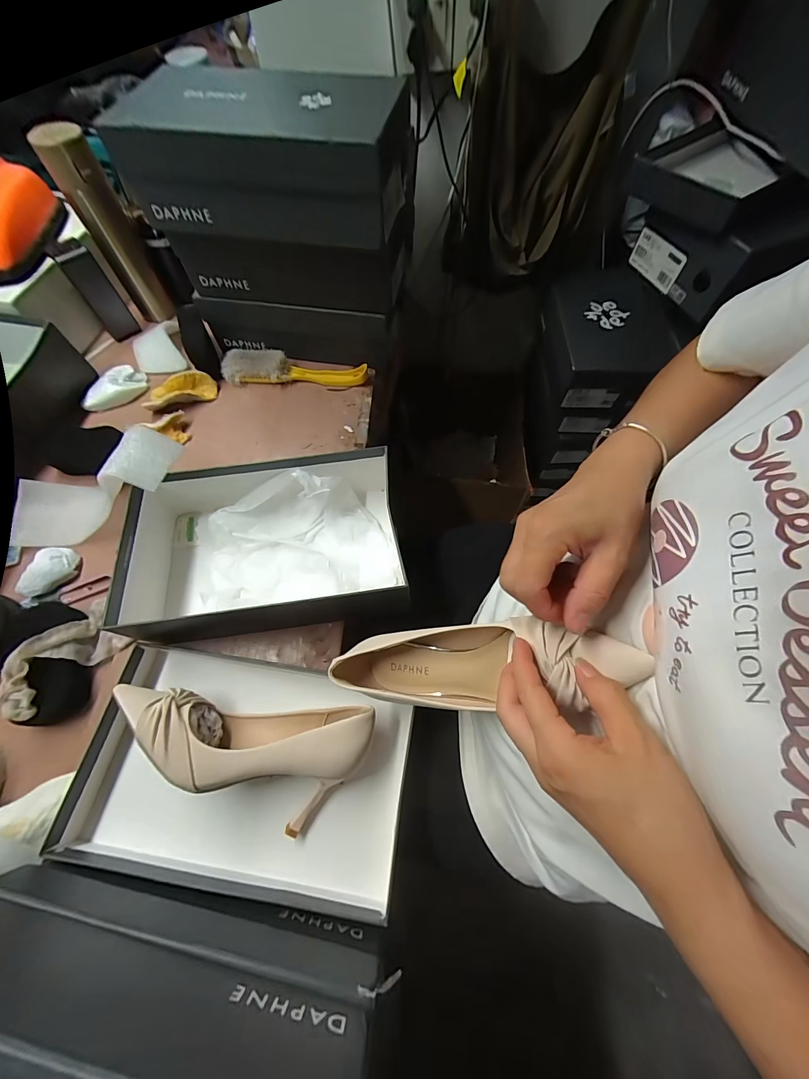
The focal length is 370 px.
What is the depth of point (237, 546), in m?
0.402
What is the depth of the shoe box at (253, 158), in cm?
45.0
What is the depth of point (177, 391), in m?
0.571
